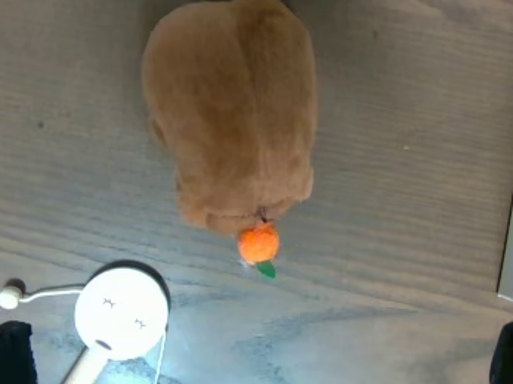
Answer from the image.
fingertip-to-brown plush toy lateral offset: Left by 1.1 centimeters.
gap fingertips the small orange tuft at 260,237: 13.9 centimeters.
hand-cam up/down offset from the gripper axis to the brown plush toy: Up by 2.8 centimeters.
the brown plush toy forward separation from the fingertips along the tool axis: 12.6 centimeters.
